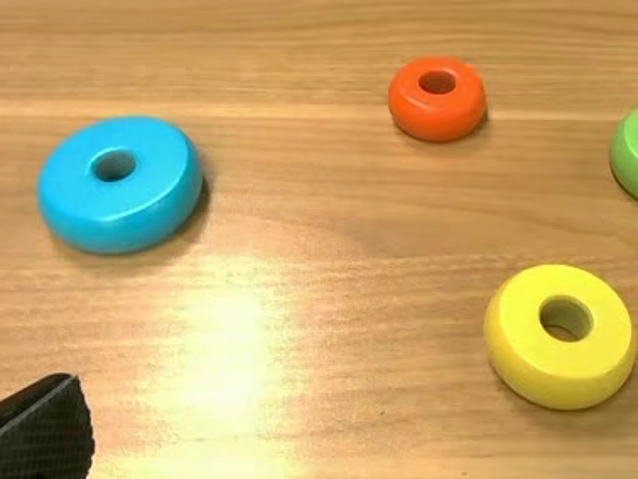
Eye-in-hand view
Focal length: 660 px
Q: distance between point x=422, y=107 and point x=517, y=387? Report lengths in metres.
Around 0.125 meters

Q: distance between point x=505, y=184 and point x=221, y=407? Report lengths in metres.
Around 0.141 meters

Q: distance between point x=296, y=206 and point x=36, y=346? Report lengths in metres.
Around 0.104 meters

